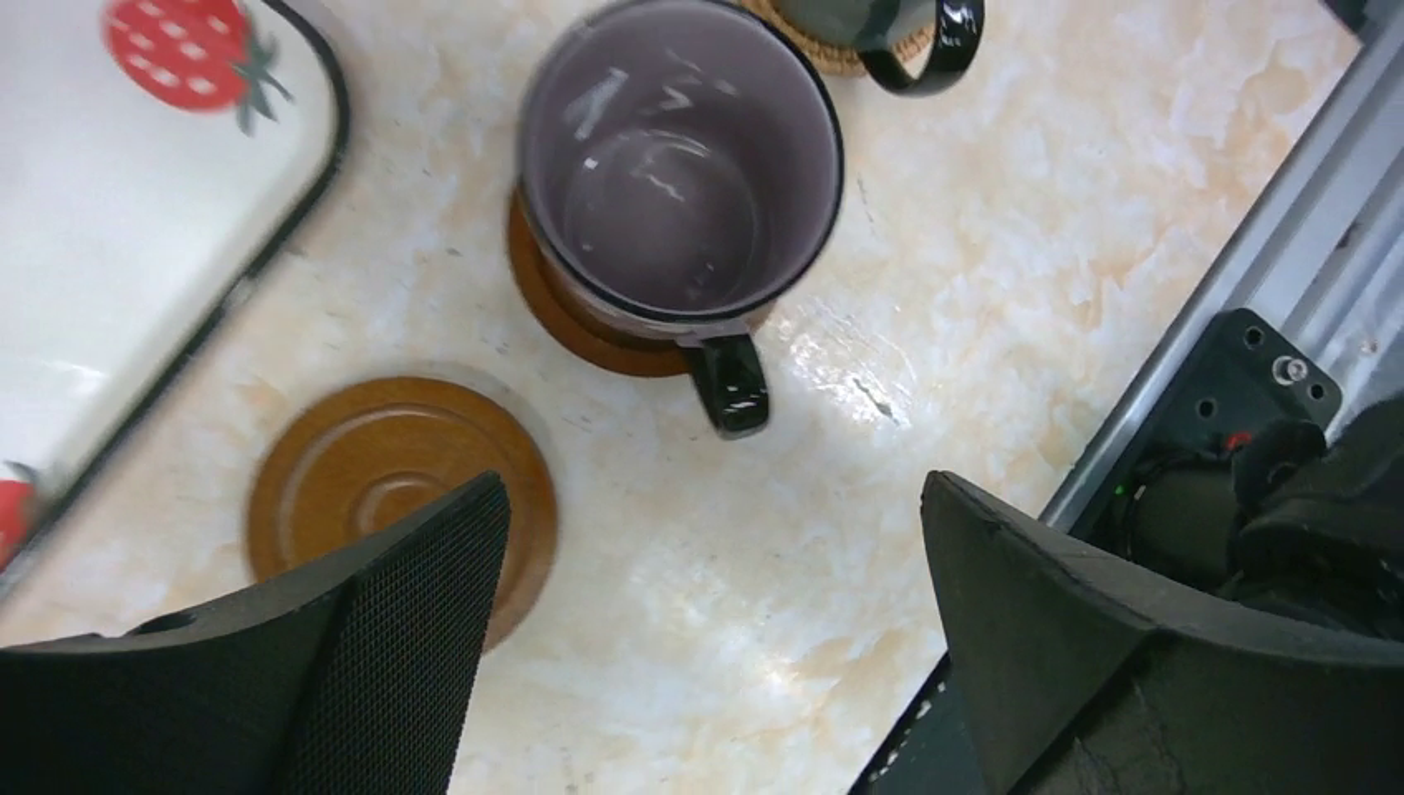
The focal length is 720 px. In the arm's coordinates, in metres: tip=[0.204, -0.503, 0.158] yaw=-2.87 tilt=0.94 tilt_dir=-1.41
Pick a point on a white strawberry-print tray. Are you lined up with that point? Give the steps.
White strawberry-print tray: at (173, 98)
Going straight down, the gripper lands at: (659, 466)
Gap right in the picture ~ -0.178 m
Gap up in the picture ~ 0.133 m
Picture right, in the arm's axes = (cos(yaw), sin(yaw)) = (cos(-2.87), sin(-2.87)) = (-0.963, -0.268)
Picture up, in the arm's axes = (-sin(yaw), cos(yaw)) = (0.268, -0.963)
Move = gap right * picture right + gap up * picture up = -0.178 * (-0.963, -0.268) + 0.133 * (0.268, -0.963) = (0.207, -0.080) m
New position = tip + move = (0.204, -0.503) + (0.207, -0.080) = (0.411, -0.583) m
Length of the move = sqrt(0.207**2 + (-0.080)**2) = 0.222 m
Lined up (within 0.02 m)? 0.222 >= 0.02, so no
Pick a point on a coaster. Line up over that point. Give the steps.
Coaster: at (401, 438)
Going straight down, the gripper lands at: (659, 466)
Gap right in the picture ~ -0.096 m
Gap up in the picture ~ 0.011 m
Picture right, in the arm's axes = (cos(yaw), sin(yaw)) = (cos(-2.87), sin(-2.87)) = (-0.963, -0.268)
Picture up, in the arm's axes = (-sin(yaw), cos(yaw)) = (0.268, -0.963)
Move = gap right * picture right + gap up * picture up = -0.096 * (-0.963, -0.268) + 0.011 * (0.268, -0.963) = (0.095, 0.015) m
New position = tip + move = (0.204, -0.503) + (0.095, 0.015) = (0.299, -0.488) m
Length of the move = sqrt(0.095**2 + 0.015**2) = 0.096 m
Lined up to begin with (within 0.02 m)? 0.096 >= 0.02, so no
